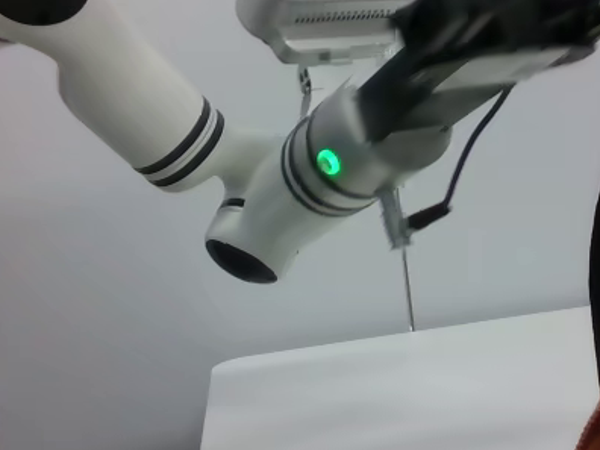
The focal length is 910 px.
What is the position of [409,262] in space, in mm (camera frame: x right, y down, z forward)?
(105, 37, 874)

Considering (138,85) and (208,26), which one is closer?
(138,85)

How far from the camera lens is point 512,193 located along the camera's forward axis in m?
0.87

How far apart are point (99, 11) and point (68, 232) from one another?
15.48 inches

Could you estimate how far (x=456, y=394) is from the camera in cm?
69.8

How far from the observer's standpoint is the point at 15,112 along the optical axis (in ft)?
2.76

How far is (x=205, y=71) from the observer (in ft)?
2.74

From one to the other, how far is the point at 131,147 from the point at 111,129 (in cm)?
1.6

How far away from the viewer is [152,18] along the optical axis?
828 millimetres

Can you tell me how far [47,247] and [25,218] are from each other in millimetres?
32

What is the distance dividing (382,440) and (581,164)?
1.255 feet

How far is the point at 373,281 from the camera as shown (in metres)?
0.87

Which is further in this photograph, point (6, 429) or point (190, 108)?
point (6, 429)

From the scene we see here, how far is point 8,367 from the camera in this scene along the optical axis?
2.858 ft

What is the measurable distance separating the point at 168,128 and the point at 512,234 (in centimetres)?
44.5

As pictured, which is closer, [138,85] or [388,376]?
[138,85]

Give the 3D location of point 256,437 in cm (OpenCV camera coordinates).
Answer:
(-3.1, 15.3, 67.0)

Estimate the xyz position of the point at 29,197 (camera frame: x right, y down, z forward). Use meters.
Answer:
(-0.241, -0.025, 0.852)

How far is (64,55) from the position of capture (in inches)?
19.54

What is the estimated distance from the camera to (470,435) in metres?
0.62

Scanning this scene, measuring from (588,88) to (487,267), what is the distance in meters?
0.20
